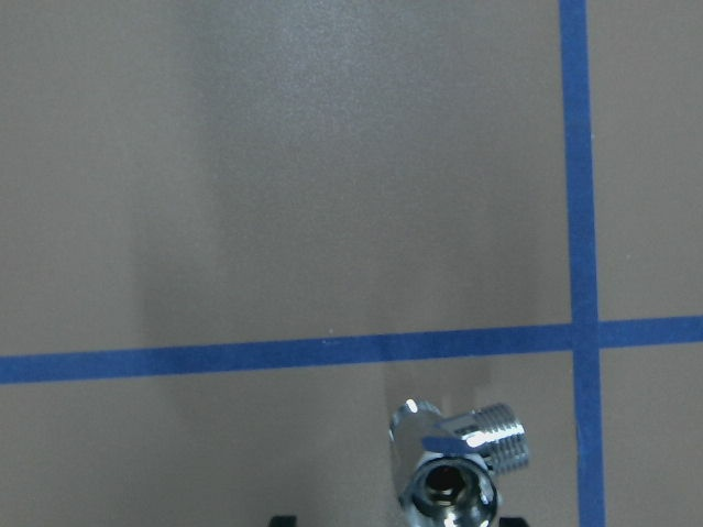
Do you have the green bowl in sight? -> no
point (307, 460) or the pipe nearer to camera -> the pipe
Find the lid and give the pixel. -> lid not visible
